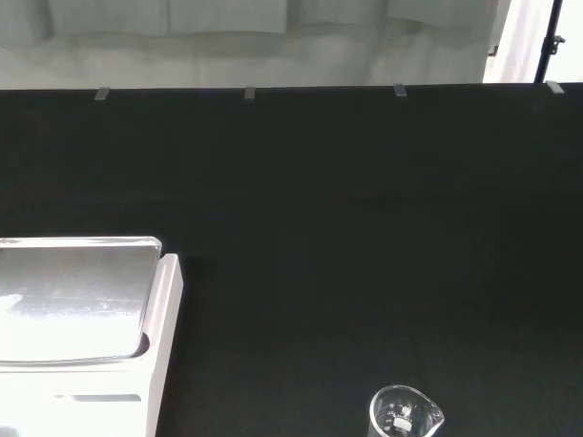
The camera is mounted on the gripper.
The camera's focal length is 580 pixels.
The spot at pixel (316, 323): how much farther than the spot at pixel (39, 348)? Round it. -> Relative to the spot at pixel (39, 348), the spot at pixel (316, 323) is further back by 0.11 m.
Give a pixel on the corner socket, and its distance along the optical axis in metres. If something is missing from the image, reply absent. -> absent
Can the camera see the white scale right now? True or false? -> True
